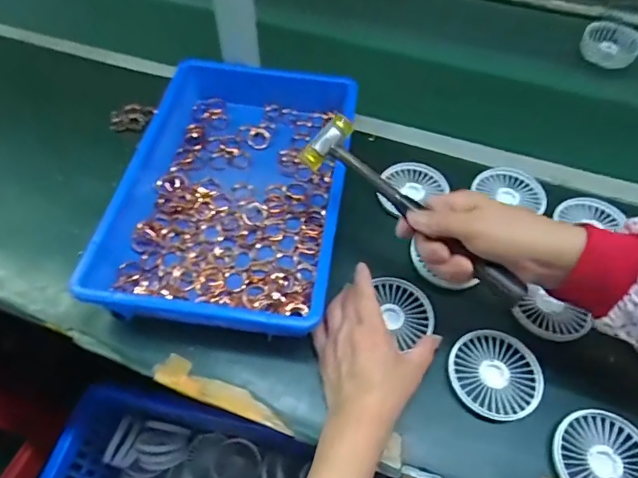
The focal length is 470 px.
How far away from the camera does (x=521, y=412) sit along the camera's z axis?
1.438ft

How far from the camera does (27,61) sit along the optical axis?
66.1 cm

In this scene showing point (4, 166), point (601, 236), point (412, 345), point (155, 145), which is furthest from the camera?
point (4, 166)

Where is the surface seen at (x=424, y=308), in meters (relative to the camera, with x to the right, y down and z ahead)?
(0.113, 0.074, 0.502)

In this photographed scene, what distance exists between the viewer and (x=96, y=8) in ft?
2.458

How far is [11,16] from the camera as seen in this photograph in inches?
32.35

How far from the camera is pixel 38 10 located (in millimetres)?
798

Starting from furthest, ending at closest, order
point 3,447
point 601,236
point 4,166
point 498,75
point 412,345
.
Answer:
point 3,447, point 498,75, point 4,166, point 412,345, point 601,236

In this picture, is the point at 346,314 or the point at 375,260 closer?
the point at 346,314

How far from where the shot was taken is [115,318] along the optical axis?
491mm

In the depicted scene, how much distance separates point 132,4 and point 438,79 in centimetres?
50.4

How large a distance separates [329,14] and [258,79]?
1.067 feet

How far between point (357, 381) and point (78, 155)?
46.4cm

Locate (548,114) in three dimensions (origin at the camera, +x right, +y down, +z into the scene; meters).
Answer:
(0.399, -0.217, 0.816)

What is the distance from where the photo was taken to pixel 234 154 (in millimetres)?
609

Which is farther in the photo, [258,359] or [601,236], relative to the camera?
[258,359]

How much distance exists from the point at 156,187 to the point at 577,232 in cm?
45.0

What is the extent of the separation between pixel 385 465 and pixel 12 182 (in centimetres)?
55.7

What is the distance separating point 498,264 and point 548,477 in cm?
20.2

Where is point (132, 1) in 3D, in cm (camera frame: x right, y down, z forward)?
(-28.2, -36.0, 70.9)

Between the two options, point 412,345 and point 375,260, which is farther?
point 375,260

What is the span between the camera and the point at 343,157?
1.473 ft

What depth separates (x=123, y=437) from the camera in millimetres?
821
